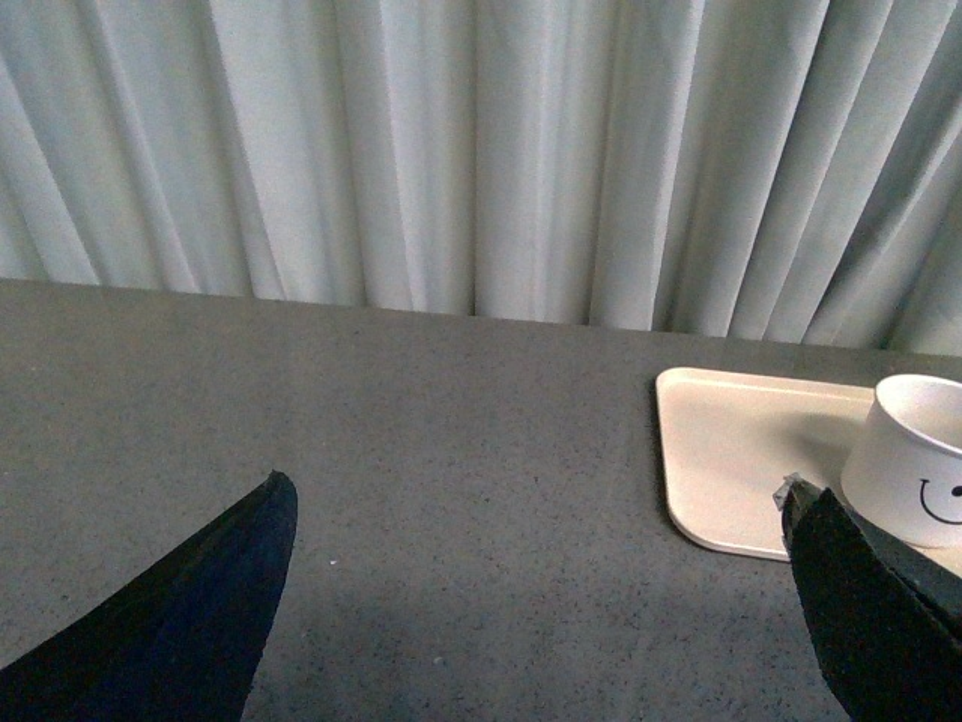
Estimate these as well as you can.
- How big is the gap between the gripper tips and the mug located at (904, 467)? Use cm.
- Roughly 36.9 cm.
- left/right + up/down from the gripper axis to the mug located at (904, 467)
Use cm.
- Right 25.3 cm, down 16.6 cm.
